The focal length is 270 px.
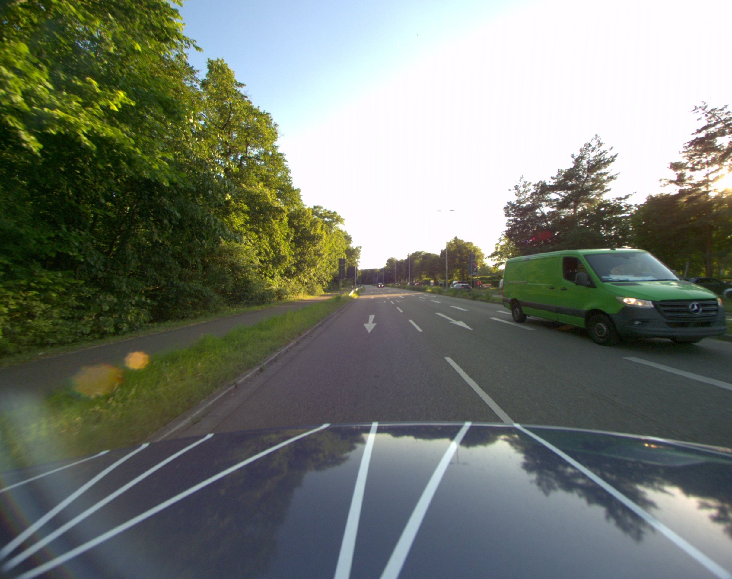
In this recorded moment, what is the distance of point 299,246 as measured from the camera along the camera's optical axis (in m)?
27.4

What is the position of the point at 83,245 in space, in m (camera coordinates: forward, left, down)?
(6.98, 6.93, -1.09)

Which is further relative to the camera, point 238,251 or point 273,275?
point 273,275

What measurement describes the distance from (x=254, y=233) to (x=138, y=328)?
11231mm

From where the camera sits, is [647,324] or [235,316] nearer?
[647,324]

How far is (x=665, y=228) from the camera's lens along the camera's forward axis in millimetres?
31914

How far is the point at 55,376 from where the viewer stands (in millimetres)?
5084

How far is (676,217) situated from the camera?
32004mm

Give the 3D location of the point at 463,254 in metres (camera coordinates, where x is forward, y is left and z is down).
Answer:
(66.46, -24.08, -8.65)

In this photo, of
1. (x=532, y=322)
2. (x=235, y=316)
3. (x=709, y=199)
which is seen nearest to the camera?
(x=532, y=322)

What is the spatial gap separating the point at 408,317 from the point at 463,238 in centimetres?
6301

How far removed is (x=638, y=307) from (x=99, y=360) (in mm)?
11617

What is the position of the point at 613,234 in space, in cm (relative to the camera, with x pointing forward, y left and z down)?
(2260, -2113, -467)

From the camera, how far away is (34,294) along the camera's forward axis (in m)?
6.26

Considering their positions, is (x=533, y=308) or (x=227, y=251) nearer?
(x=533, y=308)

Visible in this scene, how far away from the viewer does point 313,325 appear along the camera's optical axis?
10.3 m

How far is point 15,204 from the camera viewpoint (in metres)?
5.85

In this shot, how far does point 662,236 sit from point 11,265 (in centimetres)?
5305

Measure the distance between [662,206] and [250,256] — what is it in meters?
47.2

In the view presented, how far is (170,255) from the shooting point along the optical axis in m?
9.28

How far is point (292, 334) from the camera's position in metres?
8.48

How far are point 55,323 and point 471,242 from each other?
70.5m

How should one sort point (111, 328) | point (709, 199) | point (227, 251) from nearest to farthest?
point (111, 328), point (227, 251), point (709, 199)
